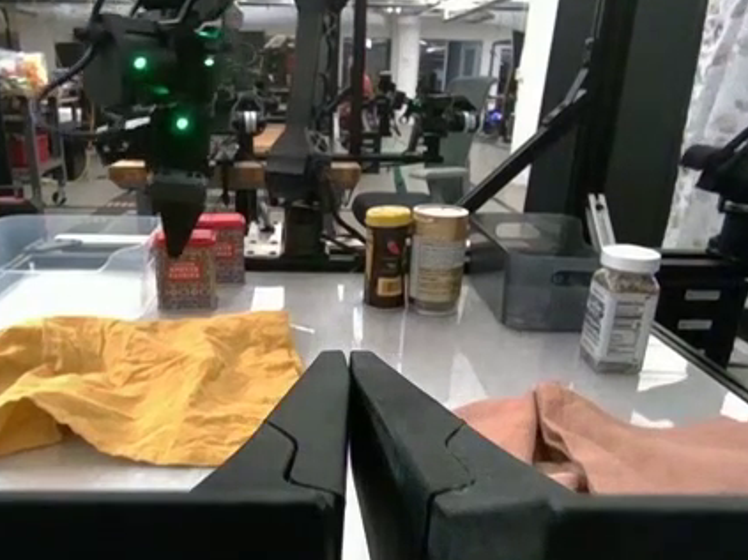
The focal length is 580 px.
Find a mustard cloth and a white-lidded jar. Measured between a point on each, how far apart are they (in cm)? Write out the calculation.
Mustard cloth: at (163, 389), depth ~ 45.5 cm
White-lidded jar: at (623, 285), depth ~ 47.7 cm
Gap in the image plane ~ 38.8 cm
Depth gap = 47.7 - 45.5 = 2.2 cm
Straight-line distance = sqrt(gap in the image plane**2 + depth gap**2) = sqrt(38.8**2 + 2.2**2) = 38.9 cm
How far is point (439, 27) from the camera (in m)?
4.009
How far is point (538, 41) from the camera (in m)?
3.824
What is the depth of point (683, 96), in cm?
278.8
